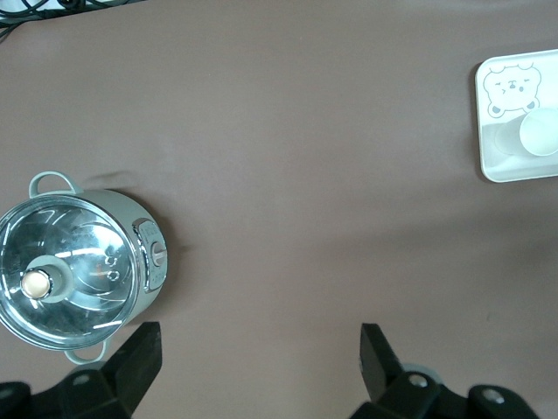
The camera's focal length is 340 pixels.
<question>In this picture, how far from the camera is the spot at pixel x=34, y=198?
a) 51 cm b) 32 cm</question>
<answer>a</answer>
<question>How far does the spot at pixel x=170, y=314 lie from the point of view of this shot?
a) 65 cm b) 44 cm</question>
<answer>a</answer>
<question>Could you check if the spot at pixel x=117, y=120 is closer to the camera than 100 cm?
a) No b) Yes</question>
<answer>b</answer>
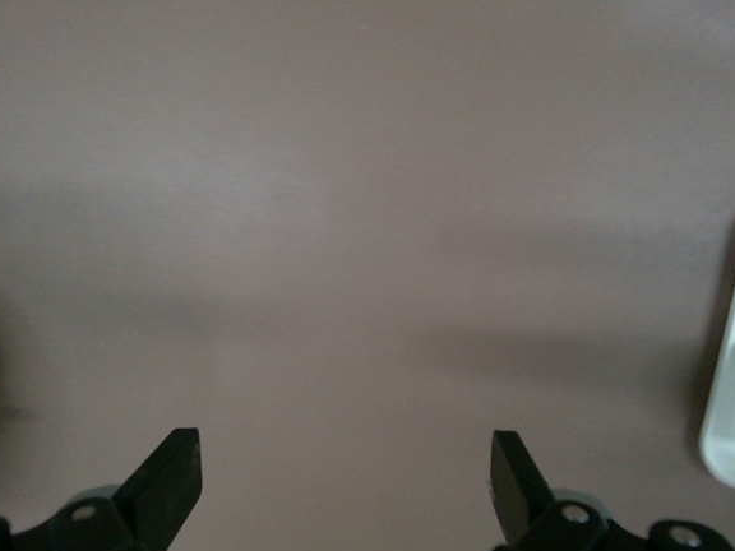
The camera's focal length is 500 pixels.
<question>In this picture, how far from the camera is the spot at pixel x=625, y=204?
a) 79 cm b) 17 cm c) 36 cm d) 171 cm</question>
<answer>c</answer>
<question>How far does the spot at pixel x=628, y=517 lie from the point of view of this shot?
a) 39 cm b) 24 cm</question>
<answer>a</answer>
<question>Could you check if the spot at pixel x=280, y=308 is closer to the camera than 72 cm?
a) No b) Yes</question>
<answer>b</answer>
